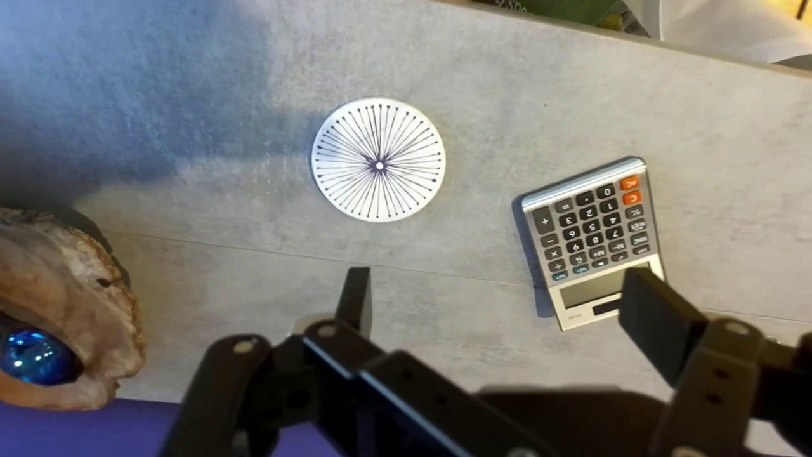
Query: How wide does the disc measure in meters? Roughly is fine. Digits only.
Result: 0.10
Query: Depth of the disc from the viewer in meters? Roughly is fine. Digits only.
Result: 0.36
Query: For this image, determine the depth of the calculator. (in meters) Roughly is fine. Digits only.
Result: 0.38
